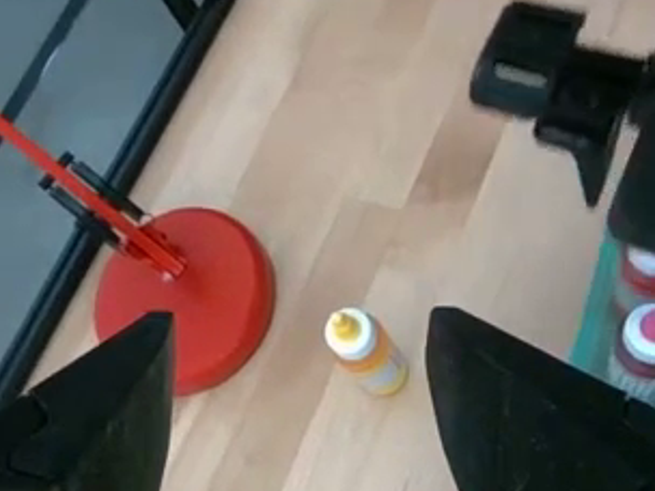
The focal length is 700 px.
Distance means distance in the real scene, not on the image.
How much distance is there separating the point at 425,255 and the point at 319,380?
4.56 inches

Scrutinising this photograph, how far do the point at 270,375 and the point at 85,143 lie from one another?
1.579m

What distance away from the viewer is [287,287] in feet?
1.740

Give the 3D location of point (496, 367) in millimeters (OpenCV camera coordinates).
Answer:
(20, 15, 87)

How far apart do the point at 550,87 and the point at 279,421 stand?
303 mm

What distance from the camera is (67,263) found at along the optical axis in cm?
58.0

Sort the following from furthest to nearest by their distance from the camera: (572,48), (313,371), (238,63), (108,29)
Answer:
(108,29) > (238,63) > (313,371) > (572,48)

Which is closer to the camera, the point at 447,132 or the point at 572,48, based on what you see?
the point at 572,48

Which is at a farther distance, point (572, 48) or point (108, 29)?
point (108, 29)

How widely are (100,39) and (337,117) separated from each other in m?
1.716

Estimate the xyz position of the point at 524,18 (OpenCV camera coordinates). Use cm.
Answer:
(7.8, -9.2, 28.9)

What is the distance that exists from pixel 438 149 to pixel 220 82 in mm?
217

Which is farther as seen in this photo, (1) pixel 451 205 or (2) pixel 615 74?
(1) pixel 451 205

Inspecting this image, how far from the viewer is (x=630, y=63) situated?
0.937 ft

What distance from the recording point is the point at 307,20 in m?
0.633

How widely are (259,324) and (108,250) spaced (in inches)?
6.75

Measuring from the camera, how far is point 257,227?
56.0 centimetres

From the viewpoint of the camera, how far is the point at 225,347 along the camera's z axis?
0.496 m

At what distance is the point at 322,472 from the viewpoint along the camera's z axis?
1.529 ft

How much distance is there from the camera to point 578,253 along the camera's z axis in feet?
1.576

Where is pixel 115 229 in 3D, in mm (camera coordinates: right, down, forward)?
(-151, -11, 480)

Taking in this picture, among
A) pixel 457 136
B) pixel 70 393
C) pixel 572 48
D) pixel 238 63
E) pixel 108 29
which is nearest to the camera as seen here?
pixel 70 393

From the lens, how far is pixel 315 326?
511 millimetres
